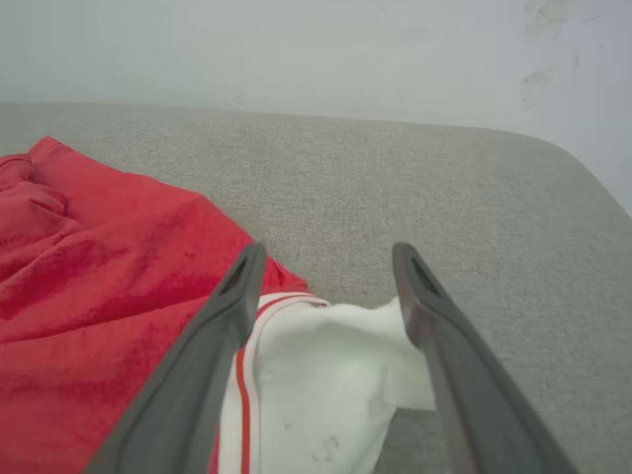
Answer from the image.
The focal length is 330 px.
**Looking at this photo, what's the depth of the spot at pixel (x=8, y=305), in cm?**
17.1 centimeters

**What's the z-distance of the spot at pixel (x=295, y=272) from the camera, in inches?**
8.5 inches

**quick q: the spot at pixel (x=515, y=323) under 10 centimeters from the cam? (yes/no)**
No

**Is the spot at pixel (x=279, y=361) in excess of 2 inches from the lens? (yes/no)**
Yes

